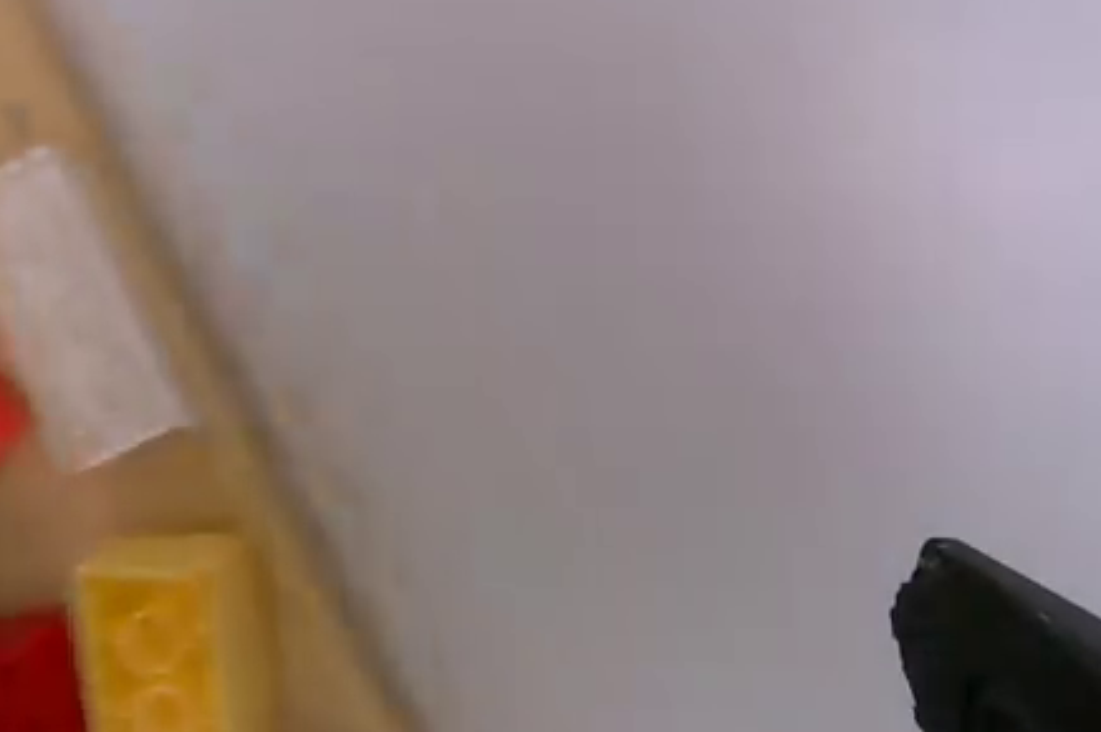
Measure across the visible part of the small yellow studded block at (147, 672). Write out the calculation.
Real size ≈ 3.8 cm
Edge pixels: (79, 676), (269, 665)
Size in the image = √((269 − 79)² + (676 − 665)²) = 190 px
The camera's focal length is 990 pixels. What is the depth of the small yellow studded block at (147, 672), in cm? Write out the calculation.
Distance = focal length × real size ÷ size in the image = 990 × 3.8 ÷ 190 = 19.8 cm
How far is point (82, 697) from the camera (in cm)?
20.9
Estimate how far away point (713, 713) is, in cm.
18.9
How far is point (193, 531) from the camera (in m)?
0.213
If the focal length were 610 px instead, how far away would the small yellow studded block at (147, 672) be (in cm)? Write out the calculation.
Distance = focal length × real size ÷ size in the image = 610 × 3.8 ÷ 190 = 12.2 cm
